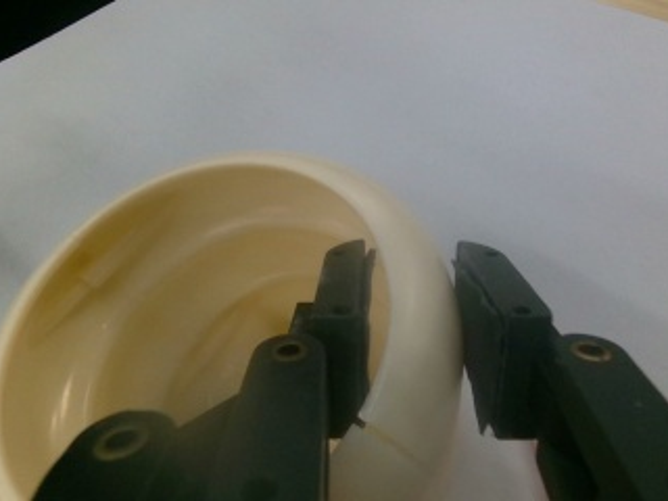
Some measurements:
What depth does the camera see the spot at (447, 241) at? Report lengths in cm. A rough figure will do. Write numbers in words. Twenty centimetres.
Under 20 centimetres from the camera, the cup at (188, 314)? Yes.
Estimate the distance from the camera to the spot at (234, 372). Report lengths in cm. A rough figure will do. Write numbers in words. Seventeen centimetres.
I'm wondering how far the spot at (268, 99) is from the cup at (188, 314). Report lengths in cm. A rough figure will do. Write numbers in words. Eighteen centimetres.
Which is farther away in this picture, the spot at (535, 257) or the spot at (230, 188)? The spot at (535, 257).
